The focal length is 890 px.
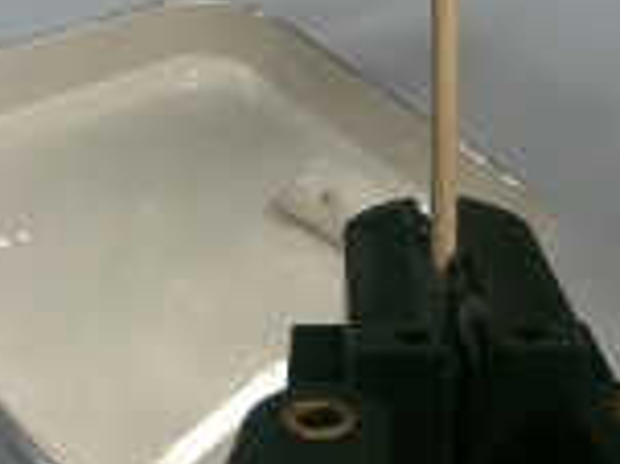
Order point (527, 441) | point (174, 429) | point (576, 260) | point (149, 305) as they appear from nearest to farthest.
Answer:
point (527, 441) < point (174, 429) < point (149, 305) < point (576, 260)

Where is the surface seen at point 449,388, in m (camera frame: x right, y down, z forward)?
(0.012, 0.013, 0.076)

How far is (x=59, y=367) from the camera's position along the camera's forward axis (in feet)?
0.657

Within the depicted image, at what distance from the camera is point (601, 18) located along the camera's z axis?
0.381 metres

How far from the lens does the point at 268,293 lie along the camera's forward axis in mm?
227

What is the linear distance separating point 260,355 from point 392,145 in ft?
0.290

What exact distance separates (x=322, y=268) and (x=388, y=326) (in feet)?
0.513

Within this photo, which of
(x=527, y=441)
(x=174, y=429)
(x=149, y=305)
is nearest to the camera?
(x=527, y=441)

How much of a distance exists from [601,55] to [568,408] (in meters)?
0.311

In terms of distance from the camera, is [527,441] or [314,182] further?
[314,182]

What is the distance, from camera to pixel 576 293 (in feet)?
0.817

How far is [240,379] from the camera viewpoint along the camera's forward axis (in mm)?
205

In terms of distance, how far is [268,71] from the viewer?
0.964 ft

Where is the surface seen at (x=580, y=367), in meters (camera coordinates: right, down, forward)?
(0.023, 0.012, 0.075)

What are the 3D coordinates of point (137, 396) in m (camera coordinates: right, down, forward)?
(-0.038, 0.036, 0.198)

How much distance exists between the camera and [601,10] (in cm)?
38.8

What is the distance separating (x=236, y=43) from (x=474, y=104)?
3.35 inches

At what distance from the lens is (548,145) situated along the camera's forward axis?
0.988ft

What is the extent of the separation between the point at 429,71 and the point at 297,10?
0.057 m

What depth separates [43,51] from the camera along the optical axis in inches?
10.44

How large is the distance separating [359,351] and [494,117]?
24.4 cm

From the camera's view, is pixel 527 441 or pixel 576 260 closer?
pixel 527 441
